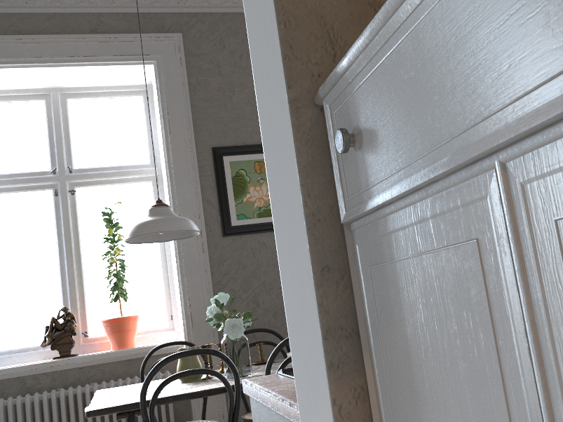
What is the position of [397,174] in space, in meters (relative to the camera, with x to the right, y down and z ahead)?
(0.11, -0.04, 0.59)

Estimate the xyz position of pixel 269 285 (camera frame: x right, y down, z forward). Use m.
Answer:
(-0.08, 0.50, 4.18)

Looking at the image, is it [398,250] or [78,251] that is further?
[78,251]

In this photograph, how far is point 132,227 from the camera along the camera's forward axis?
3045 mm

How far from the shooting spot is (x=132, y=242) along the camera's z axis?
322 cm

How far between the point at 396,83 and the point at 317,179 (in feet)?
0.75

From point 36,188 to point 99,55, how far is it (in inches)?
39.7

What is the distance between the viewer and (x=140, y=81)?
4.54m

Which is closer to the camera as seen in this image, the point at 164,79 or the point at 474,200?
the point at 474,200

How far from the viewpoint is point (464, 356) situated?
0.51 meters

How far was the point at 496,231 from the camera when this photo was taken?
447 millimetres

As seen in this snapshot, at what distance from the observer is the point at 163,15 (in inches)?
171

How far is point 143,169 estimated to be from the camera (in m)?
4.50

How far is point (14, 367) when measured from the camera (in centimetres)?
390

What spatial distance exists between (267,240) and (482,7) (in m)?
3.82

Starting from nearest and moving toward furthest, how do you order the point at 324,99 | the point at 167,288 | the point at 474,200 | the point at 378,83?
the point at 474,200 → the point at 378,83 → the point at 324,99 → the point at 167,288

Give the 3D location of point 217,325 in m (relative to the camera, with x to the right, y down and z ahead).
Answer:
(-0.31, 0.56, 3.05)

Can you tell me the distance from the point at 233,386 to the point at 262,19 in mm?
2101

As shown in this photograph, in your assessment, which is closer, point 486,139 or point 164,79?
point 486,139

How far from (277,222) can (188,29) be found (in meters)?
3.75

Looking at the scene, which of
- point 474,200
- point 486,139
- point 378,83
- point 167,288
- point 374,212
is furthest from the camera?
point 167,288

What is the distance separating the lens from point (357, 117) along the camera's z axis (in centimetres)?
67

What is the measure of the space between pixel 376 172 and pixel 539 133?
0.84 ft
